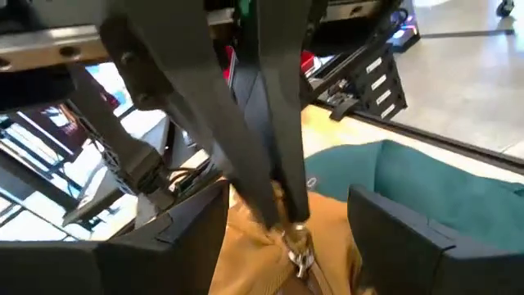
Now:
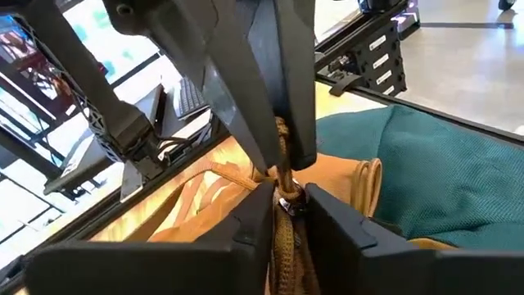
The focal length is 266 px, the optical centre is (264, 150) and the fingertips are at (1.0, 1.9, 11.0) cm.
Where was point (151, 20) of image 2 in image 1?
[165, 101]
